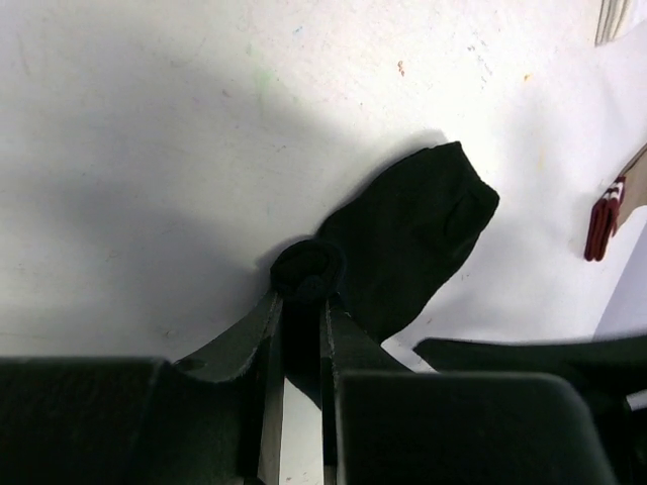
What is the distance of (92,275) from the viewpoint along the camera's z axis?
0.358 feet

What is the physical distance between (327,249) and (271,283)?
0.079 ft

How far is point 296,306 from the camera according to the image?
138 millimetres

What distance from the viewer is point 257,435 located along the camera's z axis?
2.90 inches

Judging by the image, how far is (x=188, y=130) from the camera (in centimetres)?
11.3

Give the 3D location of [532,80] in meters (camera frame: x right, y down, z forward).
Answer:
(0.121, -0.095, 0.226)

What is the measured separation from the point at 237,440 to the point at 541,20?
251 mm

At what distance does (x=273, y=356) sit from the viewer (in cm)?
9.3

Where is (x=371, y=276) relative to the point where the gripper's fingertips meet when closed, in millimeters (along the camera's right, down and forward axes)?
(28, -4, 28)

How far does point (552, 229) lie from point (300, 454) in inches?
10.53

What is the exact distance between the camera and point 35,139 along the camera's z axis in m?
0.091

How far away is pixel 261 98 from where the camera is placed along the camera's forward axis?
0.406ft

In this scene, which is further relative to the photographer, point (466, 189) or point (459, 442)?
point (466, 189)

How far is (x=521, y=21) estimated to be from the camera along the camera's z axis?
0.200 meters

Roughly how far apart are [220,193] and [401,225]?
88 mm

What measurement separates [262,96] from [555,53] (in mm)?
204

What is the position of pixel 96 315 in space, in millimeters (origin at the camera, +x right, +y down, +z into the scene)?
(-65, 20, 113)

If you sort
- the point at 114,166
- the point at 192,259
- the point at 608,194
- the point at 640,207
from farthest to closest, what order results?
the point at 640,207, the point at 608,194, the point at 192,259, the point at 114,166

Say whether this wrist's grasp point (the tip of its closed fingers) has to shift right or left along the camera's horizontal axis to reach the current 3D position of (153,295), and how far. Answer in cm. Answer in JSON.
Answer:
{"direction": "left", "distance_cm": 4.7}

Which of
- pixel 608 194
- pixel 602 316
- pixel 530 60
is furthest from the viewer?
pixel 602 316

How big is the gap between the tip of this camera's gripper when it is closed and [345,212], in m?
0.036

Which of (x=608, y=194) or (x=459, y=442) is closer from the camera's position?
(x=459, y=442)

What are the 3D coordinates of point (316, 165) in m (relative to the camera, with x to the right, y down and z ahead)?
(-0.002, -0.030, 0.146)

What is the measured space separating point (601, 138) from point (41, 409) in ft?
1.338

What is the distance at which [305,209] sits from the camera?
0.150 meters

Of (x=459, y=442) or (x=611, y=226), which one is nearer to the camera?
(x=459, y=442)

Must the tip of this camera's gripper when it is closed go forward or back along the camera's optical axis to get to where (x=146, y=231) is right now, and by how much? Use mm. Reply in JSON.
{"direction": "back", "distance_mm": 35}
